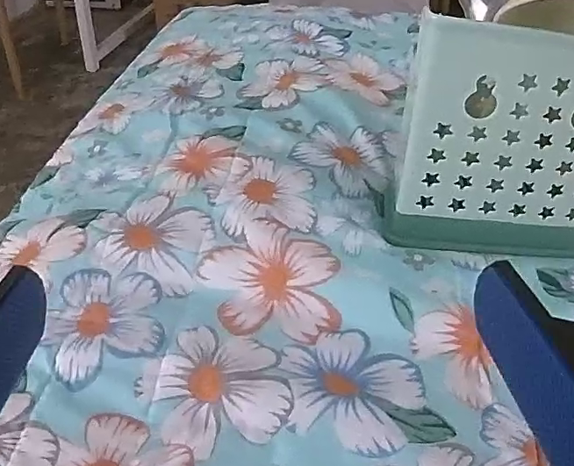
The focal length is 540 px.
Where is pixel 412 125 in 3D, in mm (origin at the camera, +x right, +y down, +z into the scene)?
(63, -53, 263)

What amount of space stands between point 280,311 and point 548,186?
0.160 meters

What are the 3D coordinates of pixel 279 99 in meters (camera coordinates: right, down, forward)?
(-0.005, -0.098, 0.390)

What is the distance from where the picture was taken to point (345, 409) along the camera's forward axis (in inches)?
9.08

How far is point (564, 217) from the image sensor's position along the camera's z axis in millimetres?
288

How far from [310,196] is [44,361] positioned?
172 mm

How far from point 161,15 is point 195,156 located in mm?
1200

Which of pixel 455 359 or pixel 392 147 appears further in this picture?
pixel 392 147

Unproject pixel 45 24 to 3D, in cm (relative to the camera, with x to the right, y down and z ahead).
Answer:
(-85.7, -70.7, 165.8)

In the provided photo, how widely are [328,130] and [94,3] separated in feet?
5.640

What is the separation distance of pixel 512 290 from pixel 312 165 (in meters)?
0.243

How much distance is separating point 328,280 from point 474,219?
0.095m

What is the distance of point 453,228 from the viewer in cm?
30.3

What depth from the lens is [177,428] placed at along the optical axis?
0.223m

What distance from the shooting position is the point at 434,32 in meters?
0.221

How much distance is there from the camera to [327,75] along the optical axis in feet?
1.358

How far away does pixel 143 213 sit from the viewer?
0.296 metres

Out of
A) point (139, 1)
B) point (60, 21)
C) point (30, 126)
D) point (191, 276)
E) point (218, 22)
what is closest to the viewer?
point (191, 276)

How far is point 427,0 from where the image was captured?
4.950 ft

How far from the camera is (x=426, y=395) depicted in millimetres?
237

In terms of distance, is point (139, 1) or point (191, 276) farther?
point (139, 1)

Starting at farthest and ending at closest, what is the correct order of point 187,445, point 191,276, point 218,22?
point 218,22 > point 191,276 > point 187,445

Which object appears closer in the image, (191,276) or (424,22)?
(424,22)
